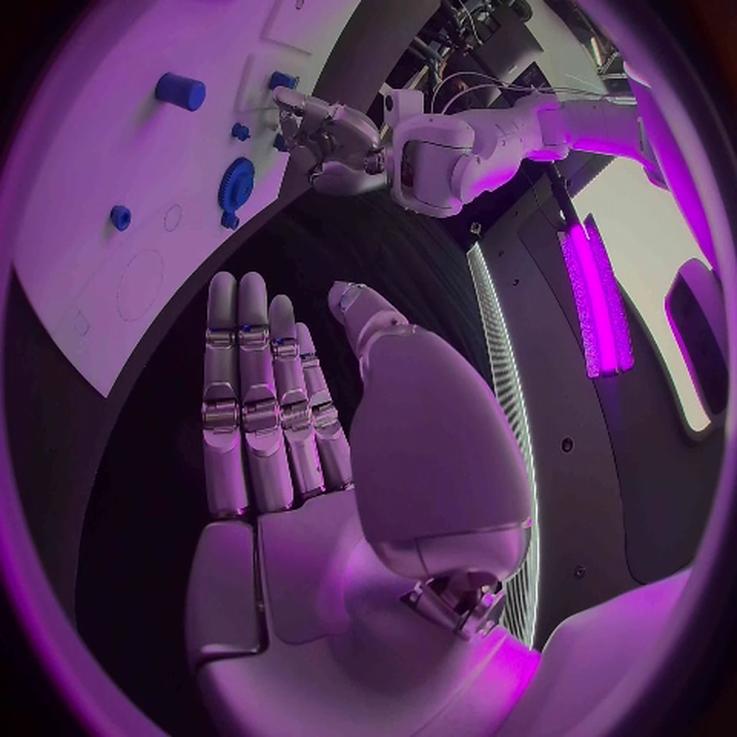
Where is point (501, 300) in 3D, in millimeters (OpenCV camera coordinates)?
(1440, -564, 1839)

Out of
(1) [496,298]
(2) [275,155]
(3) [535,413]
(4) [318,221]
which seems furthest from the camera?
(1) [496,298]

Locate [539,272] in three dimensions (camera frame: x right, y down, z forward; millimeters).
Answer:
(1687, -728, 1480)

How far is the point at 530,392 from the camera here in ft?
4.19

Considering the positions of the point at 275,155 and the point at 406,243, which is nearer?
the point at 275,155

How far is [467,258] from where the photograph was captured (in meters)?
2.56

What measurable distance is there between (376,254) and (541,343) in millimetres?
1409

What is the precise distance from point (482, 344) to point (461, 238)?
154.5 centimetres

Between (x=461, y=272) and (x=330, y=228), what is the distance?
1743 millimetres

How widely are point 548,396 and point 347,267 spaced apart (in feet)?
4.95

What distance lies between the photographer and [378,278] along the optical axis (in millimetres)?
1045

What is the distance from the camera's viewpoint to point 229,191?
18.6 centimetres

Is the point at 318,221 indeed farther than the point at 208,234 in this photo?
Yes

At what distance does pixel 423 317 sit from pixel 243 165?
1148 millimetres

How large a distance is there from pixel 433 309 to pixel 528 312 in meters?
1.03

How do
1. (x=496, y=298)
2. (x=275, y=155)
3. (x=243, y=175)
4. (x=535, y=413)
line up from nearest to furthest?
1. (x=243, y=175)
2. (x=275, y=155)
3. (x=535, y=413)
4. (x=496, y=298)

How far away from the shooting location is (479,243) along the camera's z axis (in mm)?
2469

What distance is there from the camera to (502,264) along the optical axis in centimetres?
196.0

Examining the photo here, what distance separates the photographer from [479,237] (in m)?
2.48

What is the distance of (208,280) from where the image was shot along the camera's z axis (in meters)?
0.27

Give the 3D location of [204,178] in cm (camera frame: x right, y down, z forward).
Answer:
(-16.3, -15.7, 14.5)

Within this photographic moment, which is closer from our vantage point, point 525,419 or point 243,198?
point 243,198

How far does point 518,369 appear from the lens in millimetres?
1437
